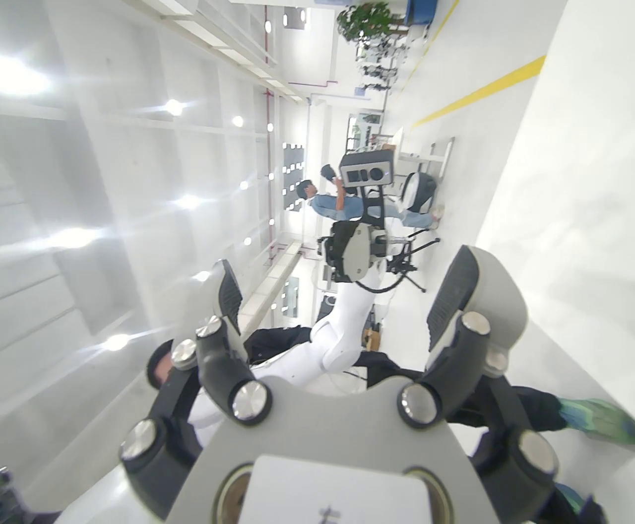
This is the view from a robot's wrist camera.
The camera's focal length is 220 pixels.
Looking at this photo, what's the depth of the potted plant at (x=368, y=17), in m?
around 4.17 m
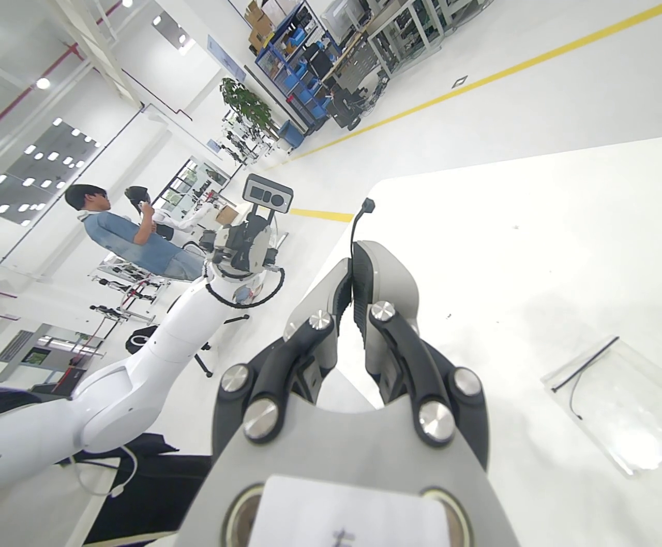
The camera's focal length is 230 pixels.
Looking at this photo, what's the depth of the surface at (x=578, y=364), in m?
around 0.29 m
